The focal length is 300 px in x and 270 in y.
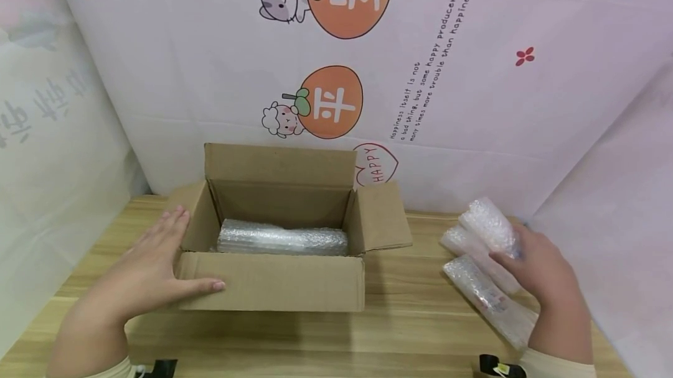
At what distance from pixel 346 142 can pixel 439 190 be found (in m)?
0.28

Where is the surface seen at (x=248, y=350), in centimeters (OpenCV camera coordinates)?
(-14.1, 28.9, 46.3)

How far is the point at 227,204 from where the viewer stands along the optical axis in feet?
1.81

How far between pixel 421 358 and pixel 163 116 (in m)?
0.69

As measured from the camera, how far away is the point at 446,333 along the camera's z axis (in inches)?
20.86

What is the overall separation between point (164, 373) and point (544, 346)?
1.622ft

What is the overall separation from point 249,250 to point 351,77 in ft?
1.26

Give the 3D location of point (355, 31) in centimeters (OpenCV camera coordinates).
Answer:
(3.0, -28.2, 48.5)

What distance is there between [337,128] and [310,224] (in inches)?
8.97

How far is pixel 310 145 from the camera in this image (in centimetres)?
63.7

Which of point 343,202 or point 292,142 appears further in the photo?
point 292,142

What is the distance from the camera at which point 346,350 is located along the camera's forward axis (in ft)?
1.58

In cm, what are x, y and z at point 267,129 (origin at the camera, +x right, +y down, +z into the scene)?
(-14.2, -13.7, 60.9)

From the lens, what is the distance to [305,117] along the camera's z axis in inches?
23.36

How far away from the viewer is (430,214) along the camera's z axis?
2.630ft

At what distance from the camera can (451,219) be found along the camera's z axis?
0.77 m

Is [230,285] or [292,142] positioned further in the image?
[292,142]

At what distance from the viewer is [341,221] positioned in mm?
602

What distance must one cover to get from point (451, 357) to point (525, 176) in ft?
1.56

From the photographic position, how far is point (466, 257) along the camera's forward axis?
63.1 cm

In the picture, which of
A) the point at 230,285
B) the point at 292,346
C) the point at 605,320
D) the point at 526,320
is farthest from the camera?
the point at 605,320

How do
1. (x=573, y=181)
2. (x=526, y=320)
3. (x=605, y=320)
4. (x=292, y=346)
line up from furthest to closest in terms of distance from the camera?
(x=573, y=181)
(x=605, y=320)
(x=526, y=320)
(x=292, y=346)

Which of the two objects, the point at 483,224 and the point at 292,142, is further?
the point at 292,142
